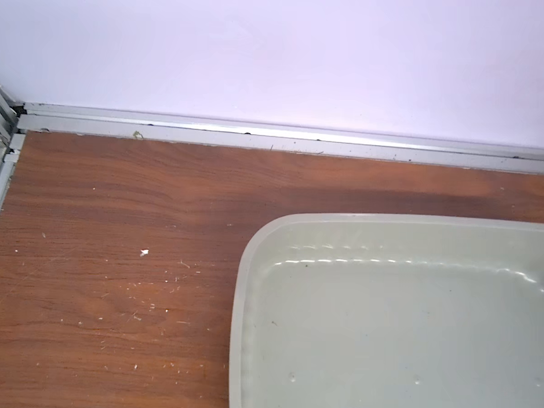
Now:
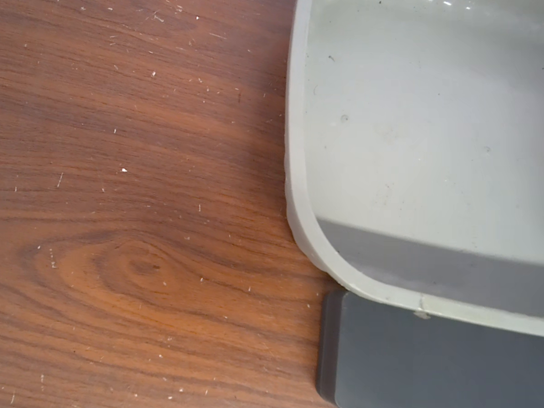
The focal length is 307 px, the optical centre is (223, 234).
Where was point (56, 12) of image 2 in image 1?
[60, 329]
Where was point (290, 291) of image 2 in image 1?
out of view
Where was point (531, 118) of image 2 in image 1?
[448, 341]
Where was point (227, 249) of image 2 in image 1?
out of view
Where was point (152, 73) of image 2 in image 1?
[134, 366]
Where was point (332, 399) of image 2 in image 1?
out of view
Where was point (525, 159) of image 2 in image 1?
[452, 383]
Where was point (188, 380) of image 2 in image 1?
out of view
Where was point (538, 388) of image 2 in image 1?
out of view
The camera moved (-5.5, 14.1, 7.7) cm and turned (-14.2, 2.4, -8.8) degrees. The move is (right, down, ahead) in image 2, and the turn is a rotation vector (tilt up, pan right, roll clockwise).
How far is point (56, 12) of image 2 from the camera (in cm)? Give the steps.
Match in image 1: (60, 329)
Lens distortion: small, but non-square pixels can throw off triangulation
Estimated depth ~ 22.9 cm
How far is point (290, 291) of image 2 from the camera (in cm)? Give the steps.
Match in image 1: out of view, so can't triangulate
Estimated depth ~ 21.5 cm
